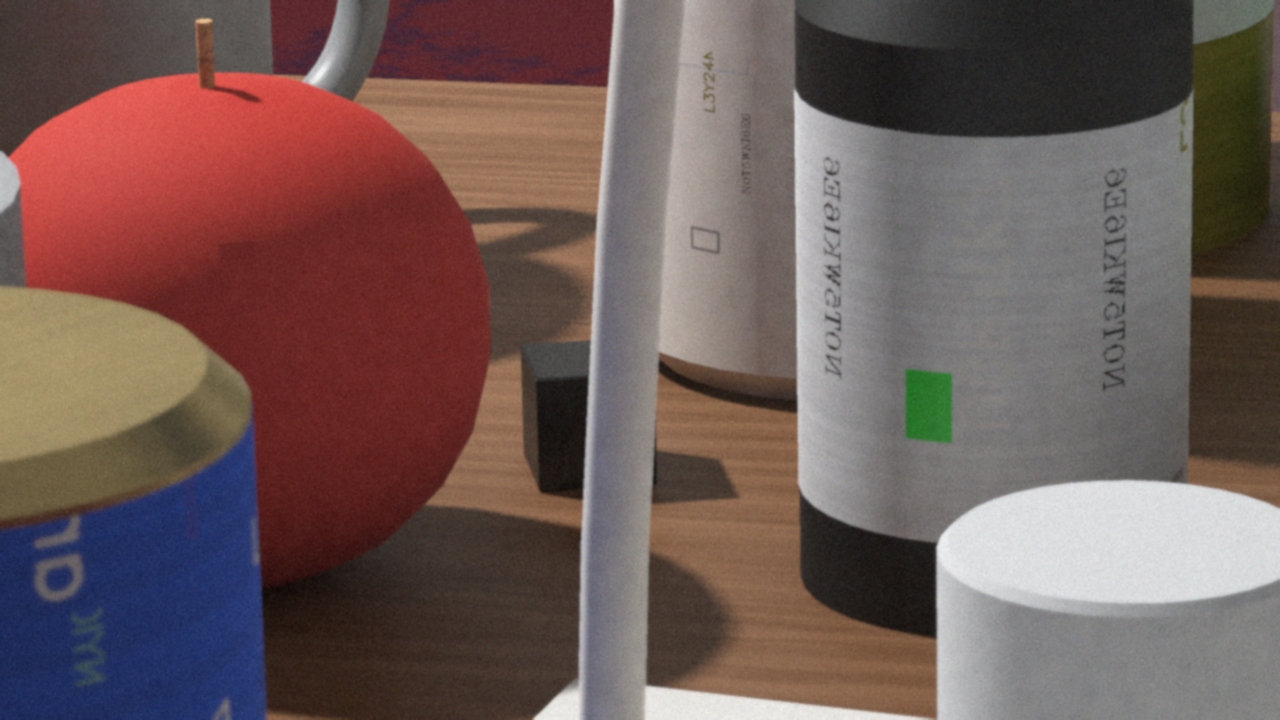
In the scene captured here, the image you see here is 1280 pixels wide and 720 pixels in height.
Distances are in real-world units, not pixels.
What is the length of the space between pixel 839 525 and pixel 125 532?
1.032 ft

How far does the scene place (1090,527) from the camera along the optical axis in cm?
67.0

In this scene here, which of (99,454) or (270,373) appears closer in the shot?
(99,454)

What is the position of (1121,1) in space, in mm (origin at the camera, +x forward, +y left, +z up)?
(741, -69, 52)

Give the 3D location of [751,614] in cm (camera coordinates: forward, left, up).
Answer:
(77.3, -1.7, -3.8)

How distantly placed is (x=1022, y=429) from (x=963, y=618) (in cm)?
9.8

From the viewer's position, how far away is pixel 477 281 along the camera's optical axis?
0.78 meters

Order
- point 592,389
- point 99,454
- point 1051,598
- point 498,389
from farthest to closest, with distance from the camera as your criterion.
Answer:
1. point 498,389
2. point 1051,598
3. point 592,389
4. point 99,454

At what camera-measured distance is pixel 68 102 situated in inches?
35.29

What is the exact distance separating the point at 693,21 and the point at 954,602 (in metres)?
0.22

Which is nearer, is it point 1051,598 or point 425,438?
point 1051,598

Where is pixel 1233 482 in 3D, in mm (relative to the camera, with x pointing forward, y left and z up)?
(827, -95, -20)

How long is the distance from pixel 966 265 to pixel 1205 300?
18.6 centimetres

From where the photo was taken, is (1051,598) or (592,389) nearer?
(592,389)

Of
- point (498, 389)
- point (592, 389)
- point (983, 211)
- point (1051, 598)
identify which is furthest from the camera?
point (498, 389)

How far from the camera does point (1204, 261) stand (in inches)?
37.19

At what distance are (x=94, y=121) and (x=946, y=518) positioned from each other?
0.14 meters

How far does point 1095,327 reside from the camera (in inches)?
29.50

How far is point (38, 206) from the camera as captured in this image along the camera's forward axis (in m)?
0.76

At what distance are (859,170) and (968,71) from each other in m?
0.02

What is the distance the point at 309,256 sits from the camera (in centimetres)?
74.9

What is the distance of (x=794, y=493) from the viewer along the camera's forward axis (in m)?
0.83

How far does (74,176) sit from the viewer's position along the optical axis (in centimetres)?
75.7
